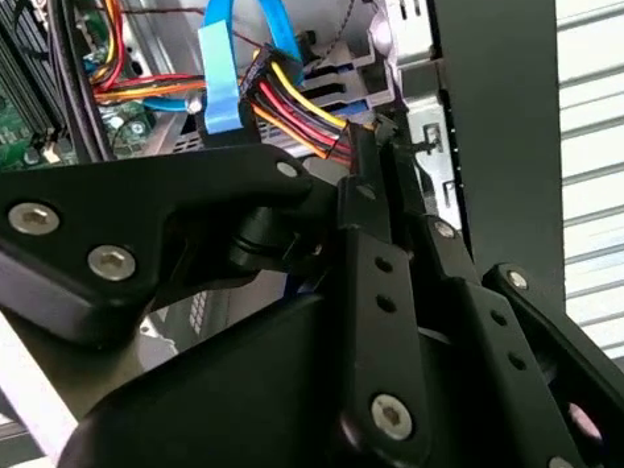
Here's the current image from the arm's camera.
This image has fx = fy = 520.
For point x=4, y=251 and point x=318, y=58, whose distance to the camera is larger? -> point x=318, y=58
For point x=15, y=452 and point x=545, y=404, whose distance to the camera is larger? -> point x=15, y=452
For point x=135, y=99 and point x=391, y=389, whose distance to the camera is larger? -> point x=135, y=99
Point x=4, y=251 is how far from point x=391, y=389 in centimeters? -> about 5.2 cm
